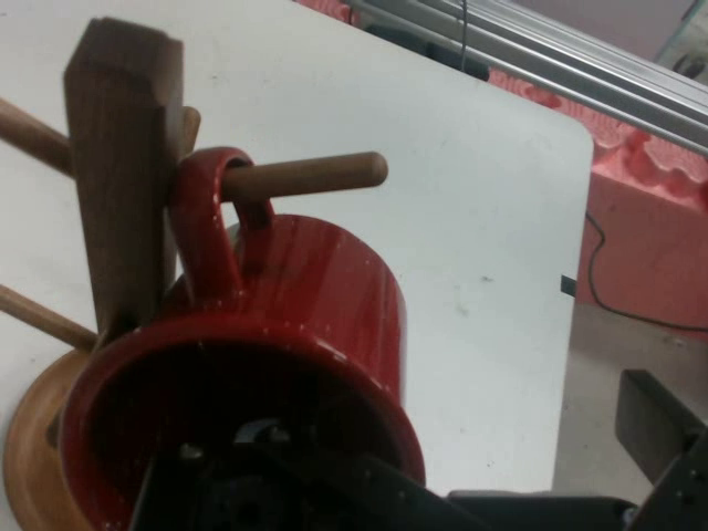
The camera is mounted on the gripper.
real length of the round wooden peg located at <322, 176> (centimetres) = 4.6
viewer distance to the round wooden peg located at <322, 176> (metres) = 0.175
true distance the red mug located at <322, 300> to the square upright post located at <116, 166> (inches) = 2.5
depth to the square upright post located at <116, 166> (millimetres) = 167
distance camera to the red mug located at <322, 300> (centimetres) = 18.6
